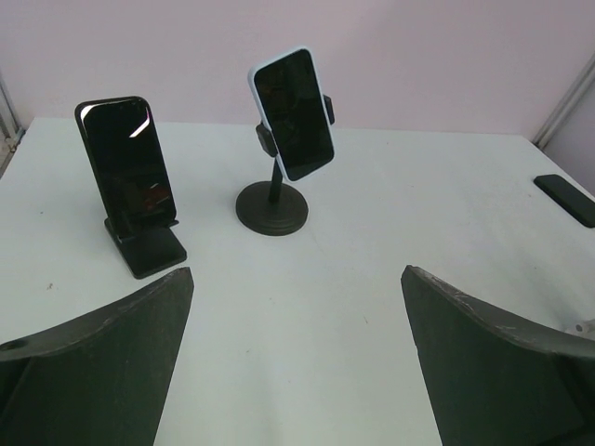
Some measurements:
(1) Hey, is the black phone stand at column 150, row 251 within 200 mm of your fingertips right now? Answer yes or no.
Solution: no
